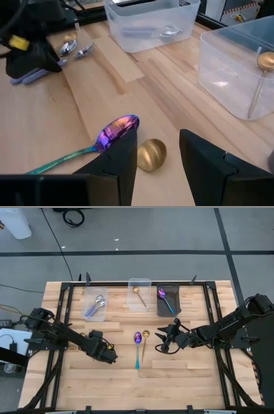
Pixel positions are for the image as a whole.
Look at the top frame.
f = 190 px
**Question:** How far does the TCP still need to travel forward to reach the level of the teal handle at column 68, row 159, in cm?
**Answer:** 9.7 centimetres

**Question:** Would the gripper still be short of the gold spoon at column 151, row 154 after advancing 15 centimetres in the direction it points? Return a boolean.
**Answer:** false

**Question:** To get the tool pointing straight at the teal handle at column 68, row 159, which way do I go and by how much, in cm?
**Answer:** 10.5 centimetres to the left, 9.2 centimetres down

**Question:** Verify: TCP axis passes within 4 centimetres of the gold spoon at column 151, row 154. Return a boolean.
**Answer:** false

